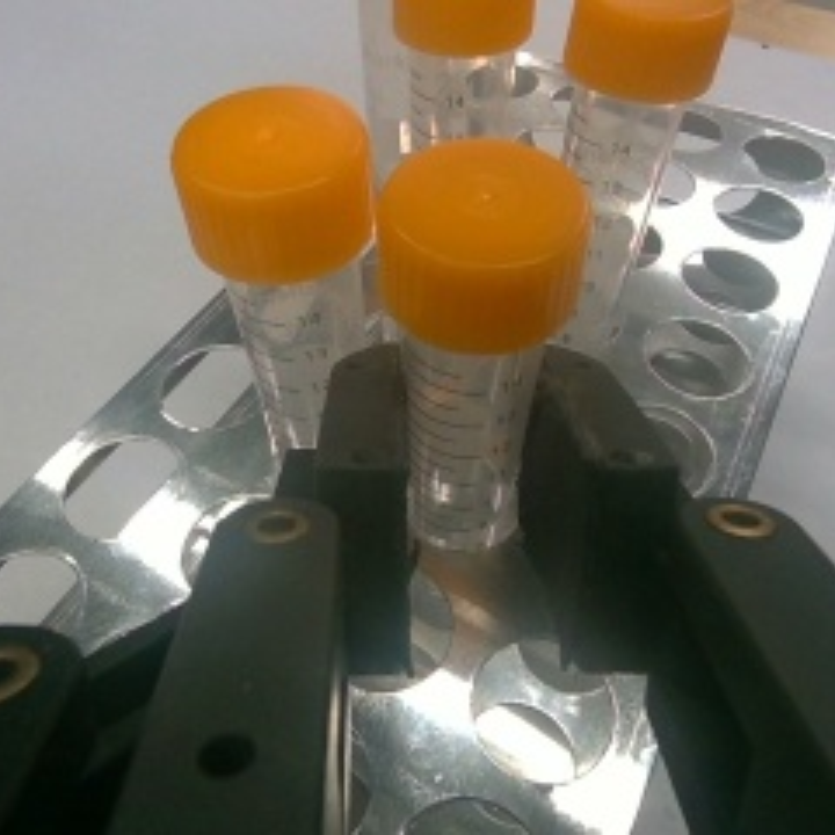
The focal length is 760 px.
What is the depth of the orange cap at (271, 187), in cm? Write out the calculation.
True span ≈ 1.8 cm
Edges: (271, 88), (271, 283)
Span in the image = 283 − 88 = 195 px
Distance from the camera = focal length × true span / span in the image = 760 × 1.8 / 195 = 7.0 cm
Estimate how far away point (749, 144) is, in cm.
17.5
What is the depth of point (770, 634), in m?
0.058
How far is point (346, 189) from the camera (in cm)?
6.9
